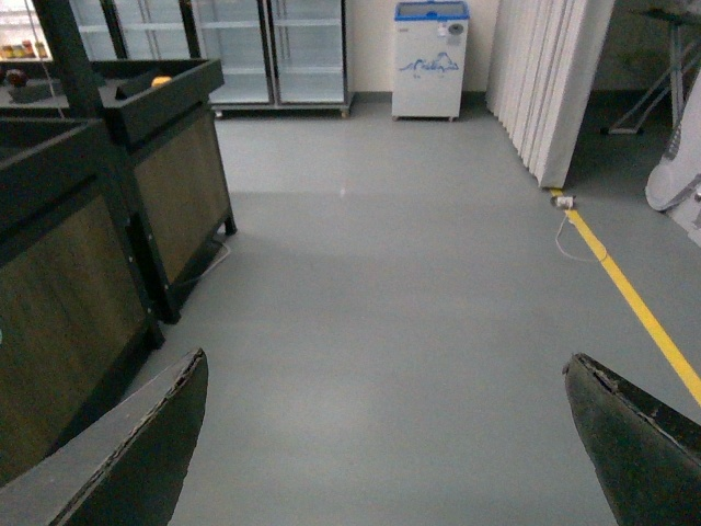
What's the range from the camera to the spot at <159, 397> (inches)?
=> Approx. 3.1 inches.
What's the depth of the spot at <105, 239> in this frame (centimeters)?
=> Approx. 111.6 centimeters.
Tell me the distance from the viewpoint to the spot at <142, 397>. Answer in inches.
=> Approx. 3.1 inches.
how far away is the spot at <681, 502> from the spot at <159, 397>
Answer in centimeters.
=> Approx. 9.0 centimeters.
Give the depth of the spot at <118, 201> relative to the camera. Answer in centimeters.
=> Approx. 117.1 centimeters.
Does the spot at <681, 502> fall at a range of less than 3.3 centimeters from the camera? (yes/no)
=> No.
